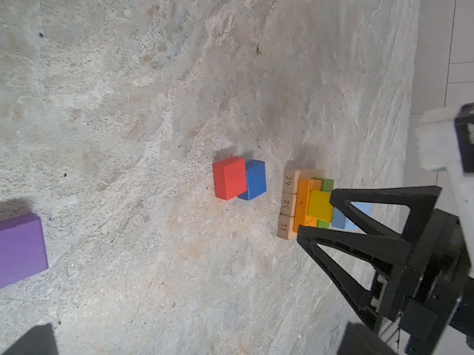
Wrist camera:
Relative to where the purple cube @ (13, 240) is, is the blue cube @ (252, 166) farther from the lens or closer to it?
farther
Taking the purple cube @ (13, 240) as the fixed target, in which direction, right or left, must the blue cube @ (252, 166) travel within the frame?
left
Where is the blue cube @ (252, 166) vertically in the frame compared to the purple cube @ (13, 240), up or down?
up
